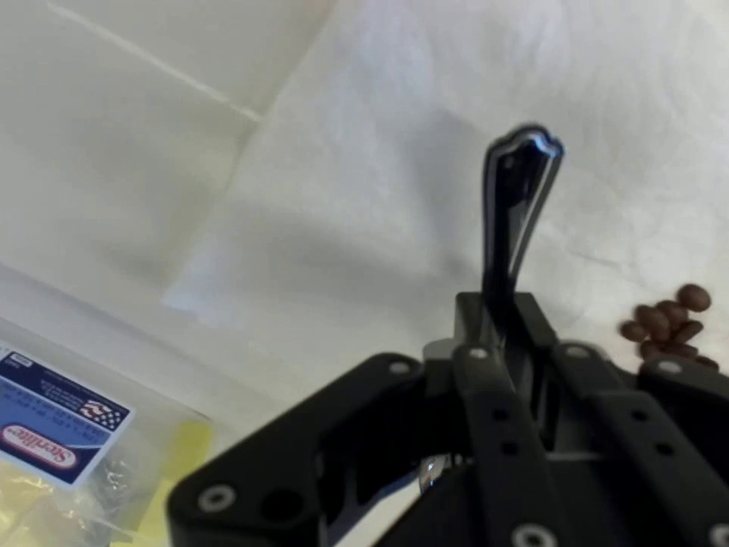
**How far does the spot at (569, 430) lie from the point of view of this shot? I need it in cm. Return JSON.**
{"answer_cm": 11.6}

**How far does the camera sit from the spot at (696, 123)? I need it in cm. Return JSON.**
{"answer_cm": 14.7}

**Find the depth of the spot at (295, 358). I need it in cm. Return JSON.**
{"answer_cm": 22.5}

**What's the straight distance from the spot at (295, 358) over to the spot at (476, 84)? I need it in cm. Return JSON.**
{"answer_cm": 12.7}

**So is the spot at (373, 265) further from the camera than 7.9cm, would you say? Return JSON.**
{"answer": true}

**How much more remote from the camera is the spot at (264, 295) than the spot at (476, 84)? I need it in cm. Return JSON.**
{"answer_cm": 5.7}

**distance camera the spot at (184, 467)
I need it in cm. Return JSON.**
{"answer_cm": 23.9}

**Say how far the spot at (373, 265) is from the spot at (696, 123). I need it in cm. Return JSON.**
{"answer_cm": 10.5}

